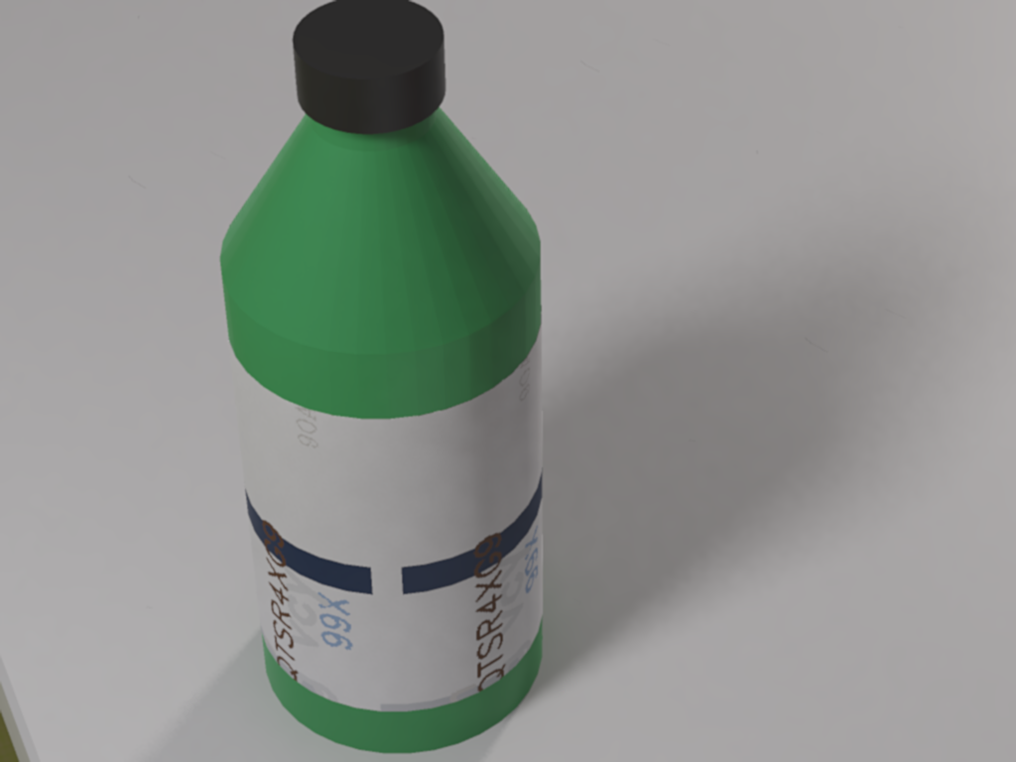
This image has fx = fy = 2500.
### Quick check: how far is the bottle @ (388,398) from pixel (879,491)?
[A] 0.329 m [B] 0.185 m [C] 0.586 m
B

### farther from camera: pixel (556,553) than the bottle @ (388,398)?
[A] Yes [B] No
A

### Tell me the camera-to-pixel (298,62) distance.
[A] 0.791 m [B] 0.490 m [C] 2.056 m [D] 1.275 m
B

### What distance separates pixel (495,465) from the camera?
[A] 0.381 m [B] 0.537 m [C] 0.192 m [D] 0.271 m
B

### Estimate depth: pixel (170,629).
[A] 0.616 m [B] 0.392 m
A

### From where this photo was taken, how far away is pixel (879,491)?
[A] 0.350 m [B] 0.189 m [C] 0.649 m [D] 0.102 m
C

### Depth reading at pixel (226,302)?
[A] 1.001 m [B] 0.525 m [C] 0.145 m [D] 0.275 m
B

